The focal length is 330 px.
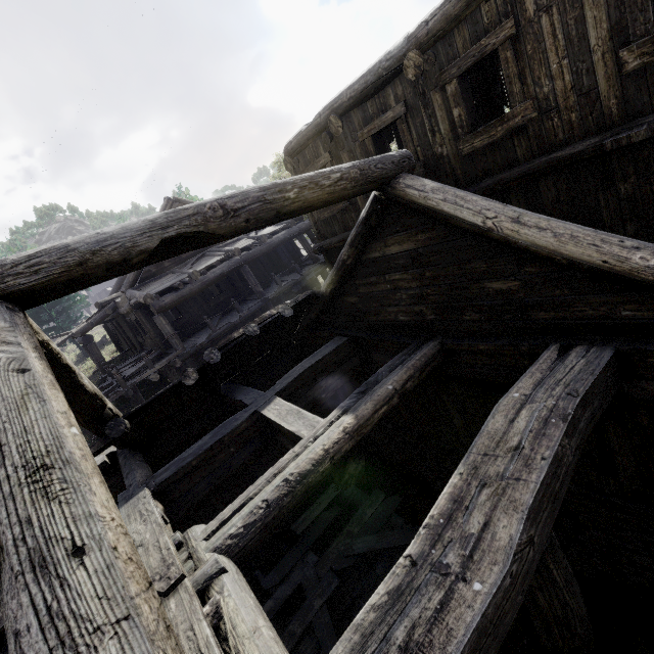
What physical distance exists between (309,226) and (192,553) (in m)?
17.1

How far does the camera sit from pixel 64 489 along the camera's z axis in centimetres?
154

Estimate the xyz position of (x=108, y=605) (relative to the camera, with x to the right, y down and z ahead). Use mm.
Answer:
(-823, 1050, 1233)

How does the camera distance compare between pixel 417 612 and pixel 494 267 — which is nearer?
pixel 417 612

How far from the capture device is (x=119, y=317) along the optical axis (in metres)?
19.3

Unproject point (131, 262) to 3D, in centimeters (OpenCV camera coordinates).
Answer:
(-182, -60, 305)

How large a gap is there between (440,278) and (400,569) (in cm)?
367

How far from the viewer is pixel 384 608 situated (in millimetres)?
2201

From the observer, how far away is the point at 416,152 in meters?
6.82

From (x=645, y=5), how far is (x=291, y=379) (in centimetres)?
693

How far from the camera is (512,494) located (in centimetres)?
247

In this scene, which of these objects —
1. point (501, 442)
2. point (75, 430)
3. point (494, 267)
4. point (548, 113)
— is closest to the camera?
point (75, 430)

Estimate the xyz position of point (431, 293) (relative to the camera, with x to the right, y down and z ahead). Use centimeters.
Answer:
(162, -51, 507)

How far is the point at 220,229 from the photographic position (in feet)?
11.2

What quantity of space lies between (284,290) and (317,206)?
13.2m

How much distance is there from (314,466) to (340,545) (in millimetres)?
5708

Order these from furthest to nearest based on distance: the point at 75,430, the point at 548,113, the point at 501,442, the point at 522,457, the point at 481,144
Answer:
the point at 481,144, the point at 548,113, the point at 501,442, the point at 522,457, the point at 75,430

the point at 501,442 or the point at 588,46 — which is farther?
the point at 588,46

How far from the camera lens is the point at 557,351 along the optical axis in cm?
371

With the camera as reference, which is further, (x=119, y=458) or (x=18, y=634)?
(x=119, y=458)

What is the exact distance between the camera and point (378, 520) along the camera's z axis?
8.35m

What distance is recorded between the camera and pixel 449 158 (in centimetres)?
645

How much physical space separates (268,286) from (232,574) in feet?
54.7
